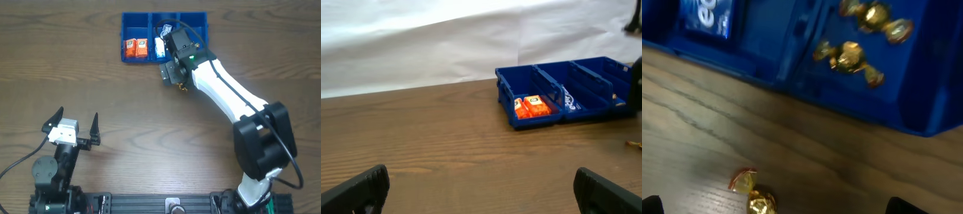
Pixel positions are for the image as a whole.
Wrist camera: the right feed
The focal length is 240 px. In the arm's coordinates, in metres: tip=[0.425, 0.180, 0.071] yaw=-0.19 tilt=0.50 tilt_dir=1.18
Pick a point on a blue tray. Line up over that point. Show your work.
Blue tray: at (835, 98)
Spot straight below the gripper: (765, 163)
Gap right in the image ≈ 0.047 m
Gap up in the image ≈ 0.050 m
Image right, in the arm's axes = (cos(yaw), sin(yaw)) = (cos(-0.19), sin(-0.19)) = (0.982, -0.189)
Image up, in the arm's axes = (-sin(yaw), cos(yaw)) = (0.189, 0.982)
Move = gap right × image right + gap up × image up = 0.047 × (0.982, -0.189) + 0.050 × (0.189, 0.982) = (0.056, 0.040) m
Target = tip + move = (0.425, 0.180) + (0.056, 0.040) = (0.481, 0.220) m
Length of the move = √(0.056² + 0.040²) = 0.069 m
Already lined up (within 0.02 m)? 0.069 ≥ 0.02, so no
